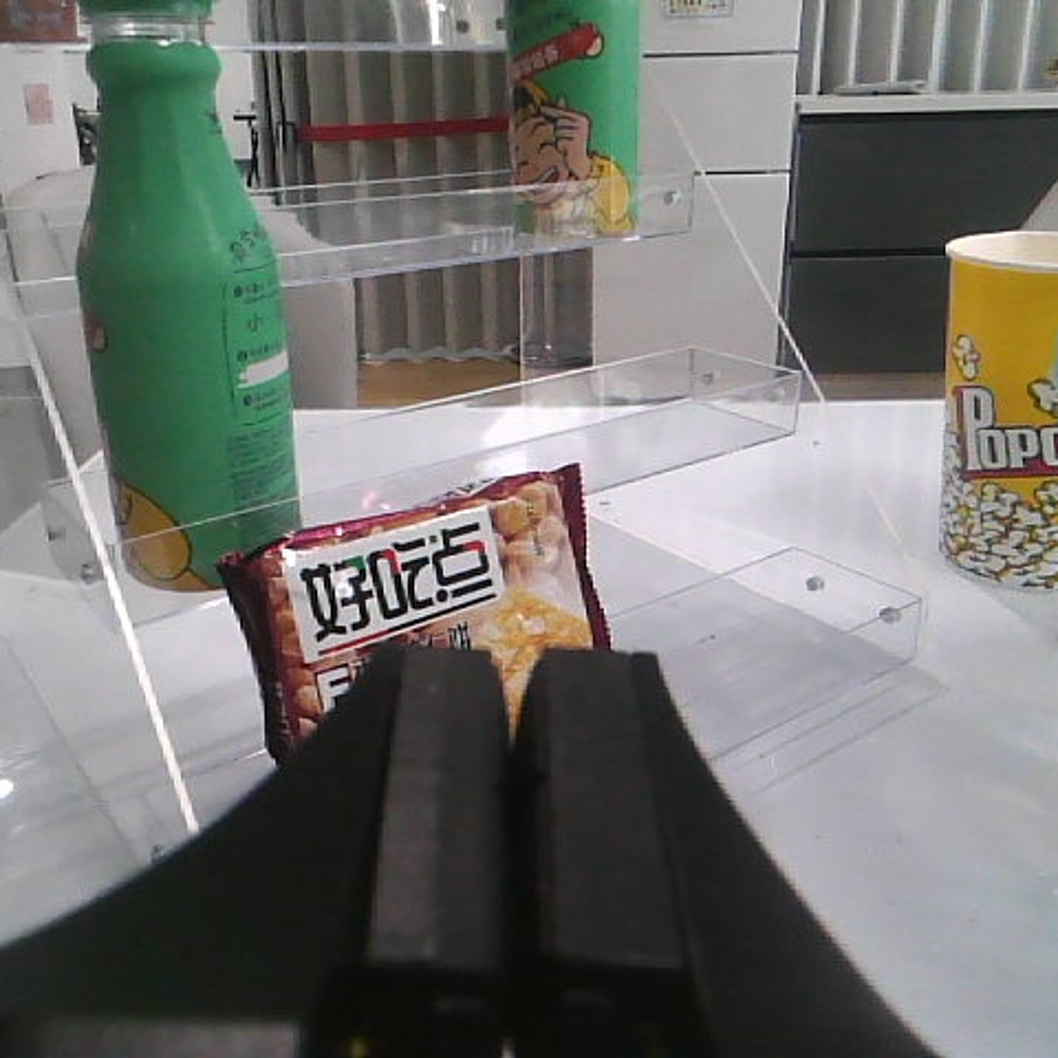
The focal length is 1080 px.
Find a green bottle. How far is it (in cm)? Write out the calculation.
Location: (179, 281)
Endpoints: (83, 303), (275, 277)
Apparent size = sqrt((275 - 83)^2 + (303 - 277)^2) = 194 px
Real size ≈ 6.2 cm
Depth = focal length * real size / apparent size = 1080 * 6.2 / 194 = 34.5 cm
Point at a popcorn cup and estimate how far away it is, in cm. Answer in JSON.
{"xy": [1023, 452], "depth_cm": 56.0}
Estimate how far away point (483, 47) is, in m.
0.570
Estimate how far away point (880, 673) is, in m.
0.514
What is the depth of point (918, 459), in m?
0.791
